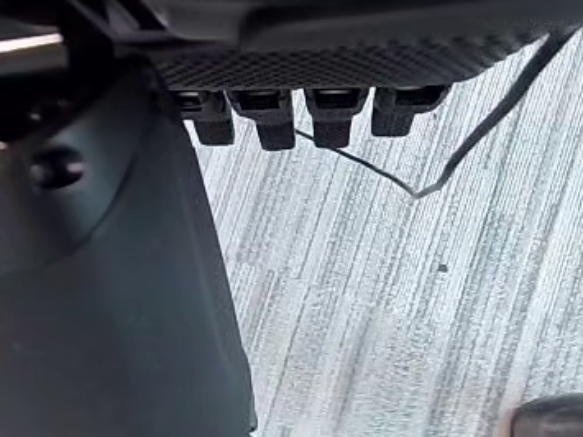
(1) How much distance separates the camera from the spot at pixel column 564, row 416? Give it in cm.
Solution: 46.1
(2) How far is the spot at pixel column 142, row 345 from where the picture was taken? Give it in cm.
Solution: 6.3
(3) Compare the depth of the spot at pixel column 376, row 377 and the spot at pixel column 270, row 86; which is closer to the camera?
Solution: spot at pixel column 270, row 86
